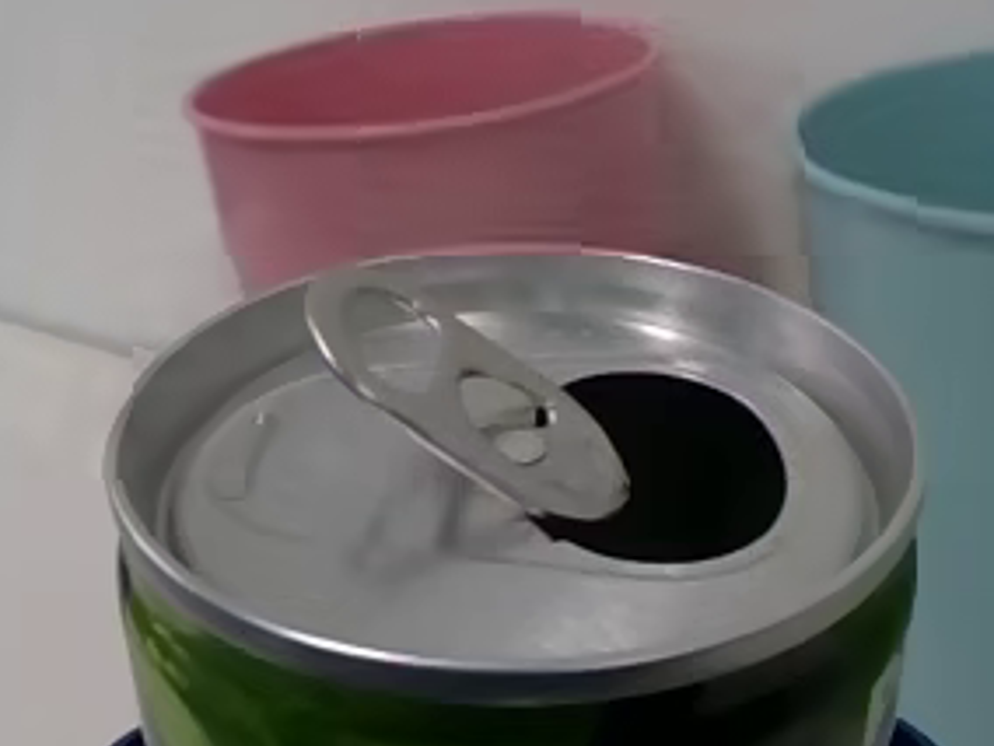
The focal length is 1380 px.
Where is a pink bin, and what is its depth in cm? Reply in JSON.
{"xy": [474, 127], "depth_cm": 40.9}
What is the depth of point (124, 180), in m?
0.763
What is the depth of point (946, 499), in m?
0.319
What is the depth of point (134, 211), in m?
0.767
